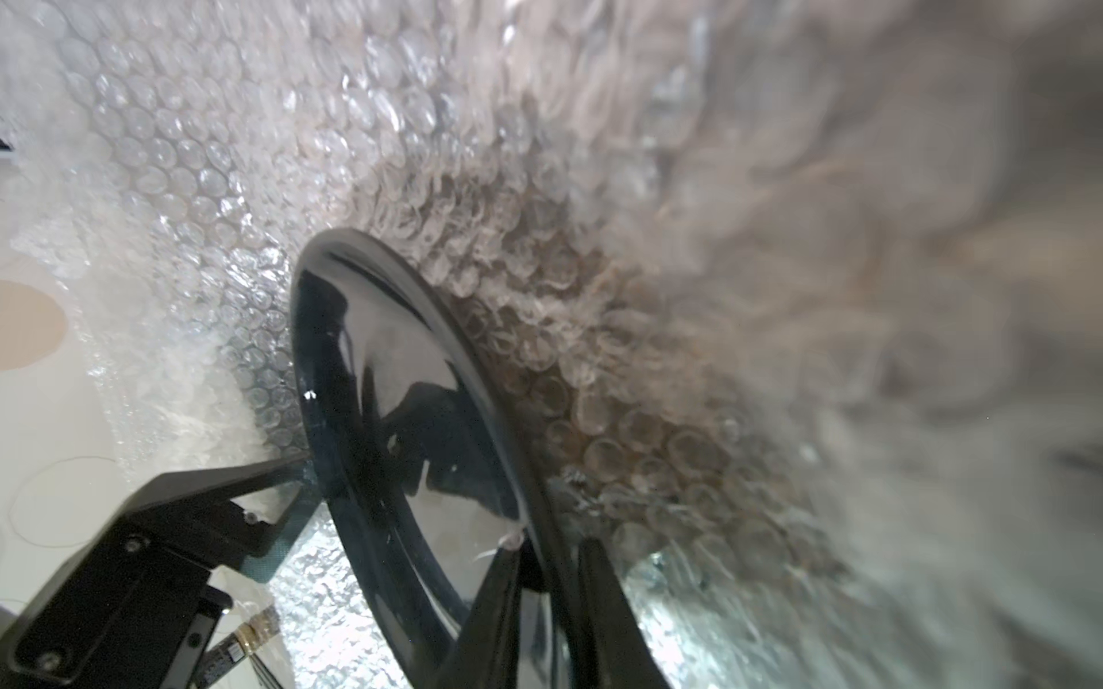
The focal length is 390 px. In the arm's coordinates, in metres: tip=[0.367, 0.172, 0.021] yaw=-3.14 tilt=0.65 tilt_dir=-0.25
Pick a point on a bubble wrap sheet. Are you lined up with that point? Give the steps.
Bubble wrap sheet: at (744, 221)
Where the gripper would land, going straight down: (551, 562)
Error right in the picture ≈ 0.030 m
Error up in the picture ≈ 0.076 m
Picture right, in the arm's axes = (cos(yaw), sin(yaw)) = (cos(-3.14), sin(-3.14)) = (-1.000, -0.002)
Picture up, in the arm's axes = (-sin(yaw), cos(yaw)) = (0.002, -1.000)
Move = error right × picture right + error up × picture up = 0.030 × (-1.000, -0.002) + 0.076 × (0.002, -1.000) = (-0.030, -0.076) m
New position = tip + move = (0.367, 0.172) + (-0.030, -0.076) = (0.337, 0.096) m
Length of the move = √((-0.030)² + (-0.076)²) = 0.082 m
Lined up (within 0.02 m)? 0.082 ≥ 0.02, so no
